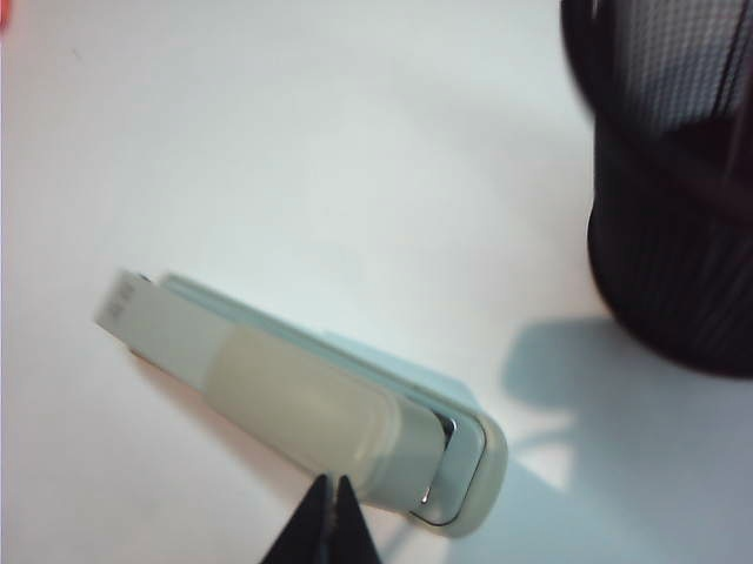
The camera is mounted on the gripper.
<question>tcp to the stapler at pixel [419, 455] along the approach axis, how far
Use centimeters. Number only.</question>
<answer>2.2</answer>
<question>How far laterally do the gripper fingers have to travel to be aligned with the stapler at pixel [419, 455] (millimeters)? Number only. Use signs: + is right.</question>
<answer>17</answer>
